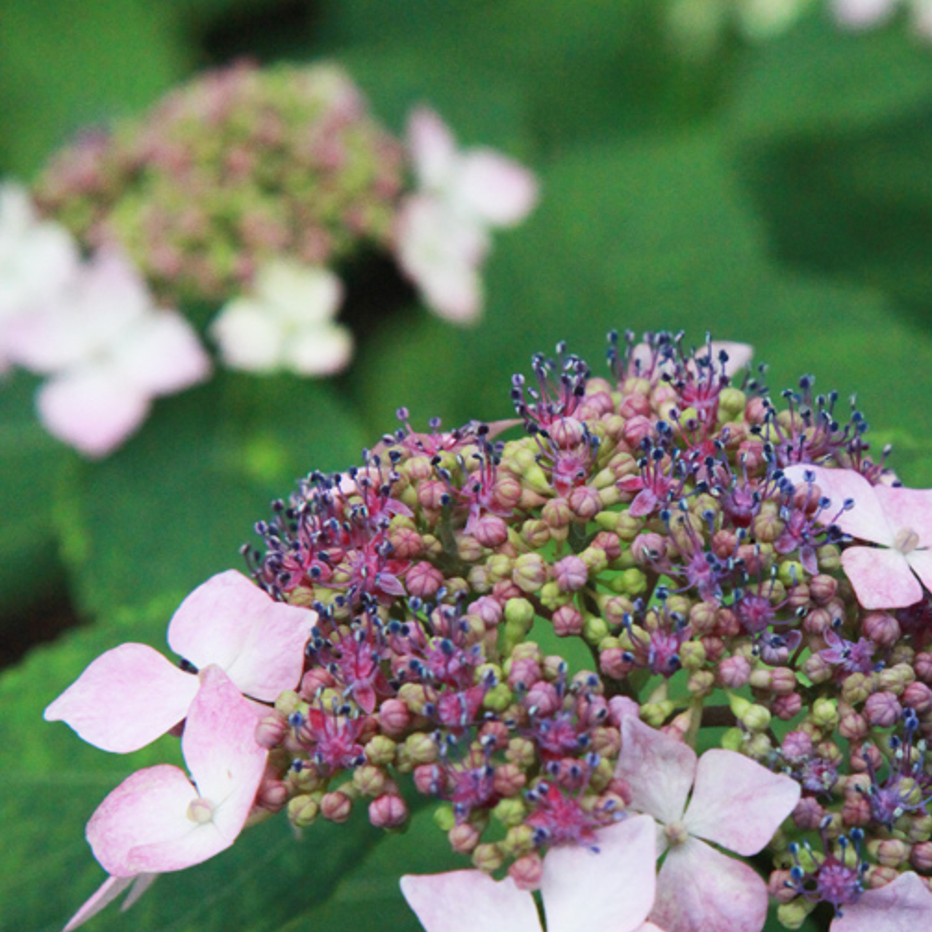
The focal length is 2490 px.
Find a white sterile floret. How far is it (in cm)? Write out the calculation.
Pixel: (456, 215)
Edges: (443, 121), (447, 319)
Size in pixels = √((447 − 443)² + (319 − 121)²) = 198 px
True size ≈ 3.2 cm
Depth = focal length × true size / size in pixels = 2490 × 3.2 / 198 = 40.2 cm
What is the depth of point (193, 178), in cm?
36.4
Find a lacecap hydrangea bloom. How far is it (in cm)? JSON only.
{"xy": [642, 716], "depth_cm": 23.0}
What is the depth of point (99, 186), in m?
0.374
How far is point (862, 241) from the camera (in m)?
0.522
